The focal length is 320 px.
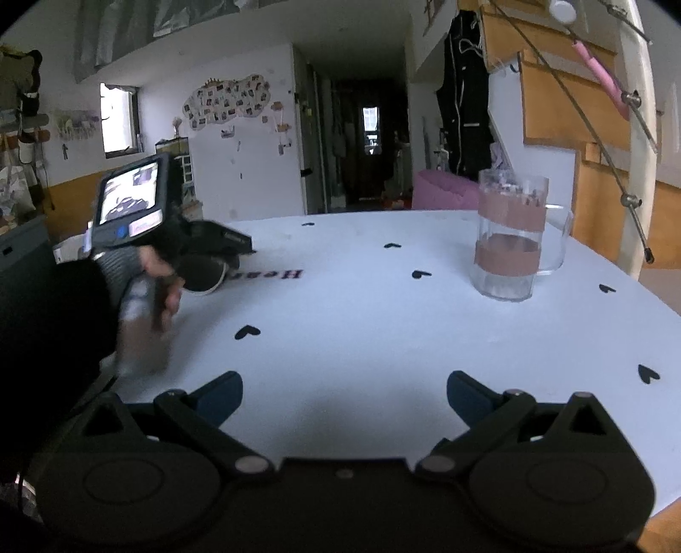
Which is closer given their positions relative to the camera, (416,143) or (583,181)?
(583,181)

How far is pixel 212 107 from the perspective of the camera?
7.991ft

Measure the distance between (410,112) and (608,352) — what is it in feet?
9.397

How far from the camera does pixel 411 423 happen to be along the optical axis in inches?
7.12

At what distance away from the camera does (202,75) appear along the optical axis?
227.7 centimetres

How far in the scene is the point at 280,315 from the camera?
311 millimetres

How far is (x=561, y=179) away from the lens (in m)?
0.512

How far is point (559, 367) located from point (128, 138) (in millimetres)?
3664

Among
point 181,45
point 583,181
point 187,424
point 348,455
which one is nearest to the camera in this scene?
point 187,424

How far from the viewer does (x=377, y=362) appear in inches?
9.34

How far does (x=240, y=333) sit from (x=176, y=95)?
3.318 meters

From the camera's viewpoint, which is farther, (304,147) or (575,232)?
(304,147)

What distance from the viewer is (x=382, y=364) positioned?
234 millimetres

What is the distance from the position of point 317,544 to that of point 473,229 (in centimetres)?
57.8

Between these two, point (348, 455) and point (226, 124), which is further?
point (226, 124)

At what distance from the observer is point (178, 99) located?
237.4 cm

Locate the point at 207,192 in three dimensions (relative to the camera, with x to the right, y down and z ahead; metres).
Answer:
(-1.398, -1.016, 2.809)

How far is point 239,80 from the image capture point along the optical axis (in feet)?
7.612

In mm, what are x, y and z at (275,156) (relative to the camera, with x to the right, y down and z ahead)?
(-662, -1260, 2656)

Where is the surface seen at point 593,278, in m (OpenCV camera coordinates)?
(0.333, -0.021, 0.335)

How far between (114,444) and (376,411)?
0.164 metres

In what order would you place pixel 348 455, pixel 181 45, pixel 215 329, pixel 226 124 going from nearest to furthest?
pixel 348 455 → pixel 215 329 → pixel 181 45 → pixel 226 124

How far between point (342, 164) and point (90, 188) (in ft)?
10.354
